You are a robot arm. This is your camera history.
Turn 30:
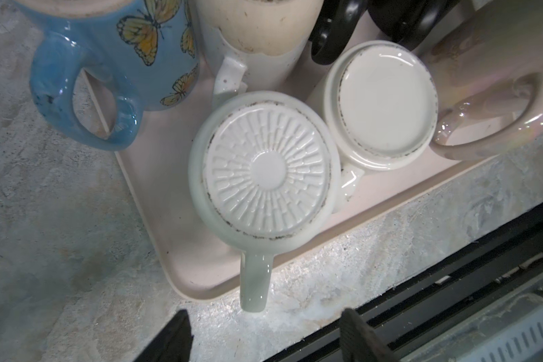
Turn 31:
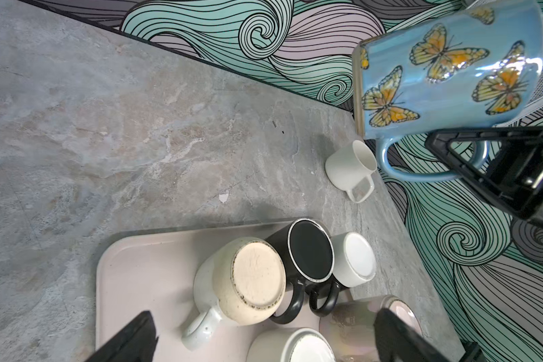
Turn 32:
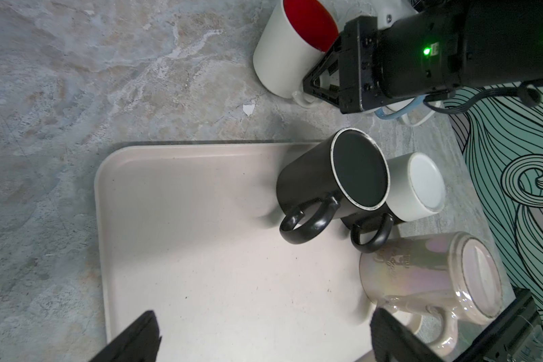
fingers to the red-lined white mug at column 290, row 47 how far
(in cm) 26.0
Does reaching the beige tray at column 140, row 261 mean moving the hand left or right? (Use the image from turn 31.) left
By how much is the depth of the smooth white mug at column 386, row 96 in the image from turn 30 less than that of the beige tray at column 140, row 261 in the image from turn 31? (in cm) 12.7
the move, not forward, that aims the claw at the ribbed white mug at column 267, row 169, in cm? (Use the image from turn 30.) right 0.3, up 3.9
